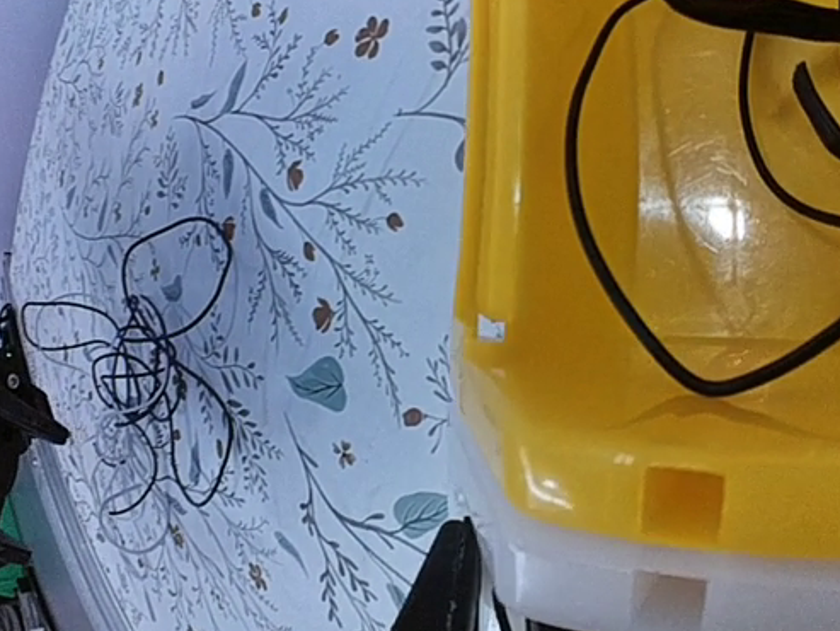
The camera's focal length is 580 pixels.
Centering the claw on the yellow bin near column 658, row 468 means moving it 0.5 inches right and 1.9 inches up.
From where the picture was taken, the yellow bin is about 1.9 inches away.
